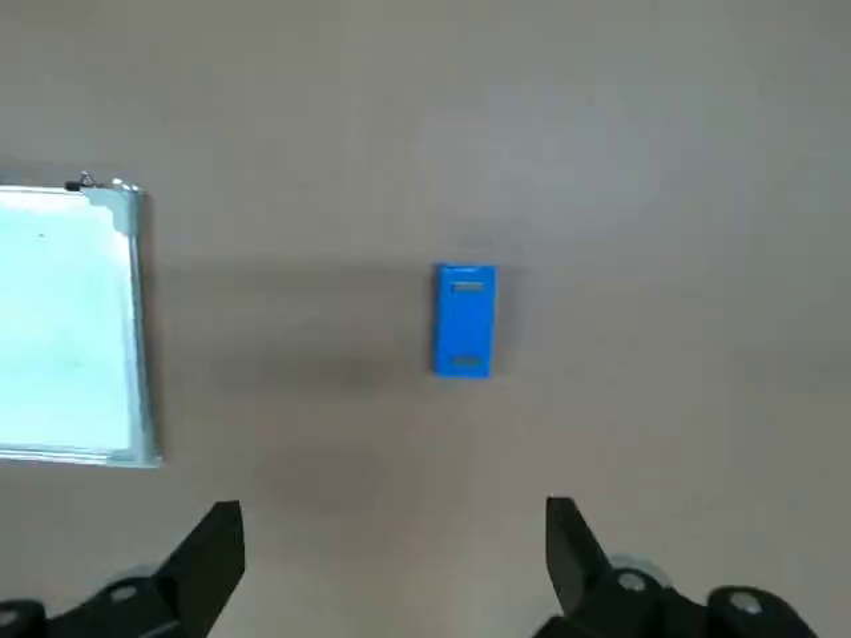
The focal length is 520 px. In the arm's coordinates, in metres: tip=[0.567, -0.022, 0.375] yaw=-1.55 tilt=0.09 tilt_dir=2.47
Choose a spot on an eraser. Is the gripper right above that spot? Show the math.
Eraser: at (464, 320)
Where the gripper would land: (438, 315)
Offset right in the picture ≈ 0.024 m
Offset up in the picture ≈ -0.005 m
Picture right, in the arm's axes = (cos(yaw), sin(yaw)) = (cos(-1.55), sin(-1.55)) = (0.021, -1.000)
Picture up, in the arm's axes = (-sin(yaw), cos(yaw)) = (1.000, 0.021)
Move = offset right × picture right + offset up × picture up = 0.024 × (0.021, -1.000) + (-0.005) × (1.000, 0.021) = (-0.004, -0.024) m
Target = tip + move = (0.567, -0.022) + (-0.004, -0.024) = (0.563, -0.046) m
Length of the move = √((-0.004)² + (-0.024)²) = 0.024 m
Lined up (within 0.02 m)? 0.024 ≥ 0.02, so no
